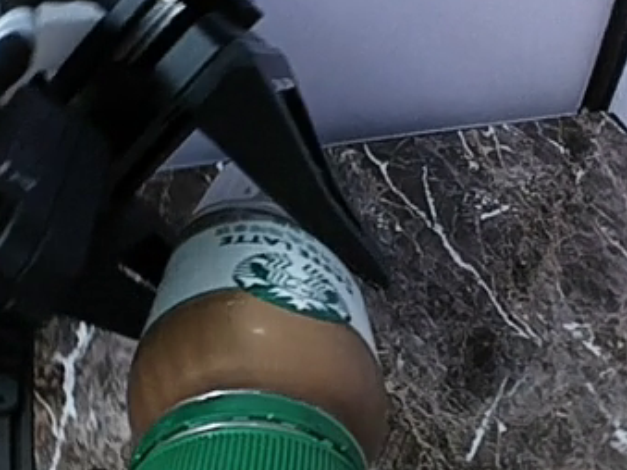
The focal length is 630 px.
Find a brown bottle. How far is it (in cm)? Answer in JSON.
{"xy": [259, 309], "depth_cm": 11.3}
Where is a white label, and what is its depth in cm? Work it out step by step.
Location: (267, 258)
Opposite edges: (168, 268), (359, 290)
Span in the image = sqrt((359 - 168)^2 + (290 - 268)^2) = 192 px
Physical span ≈ 4.2 cm
Depth = focal length * physical span / span in the image = 630 * 4.2 / 192 = 13.8 cm
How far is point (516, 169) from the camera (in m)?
0.654
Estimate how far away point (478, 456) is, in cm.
42.5
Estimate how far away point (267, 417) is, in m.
0.089
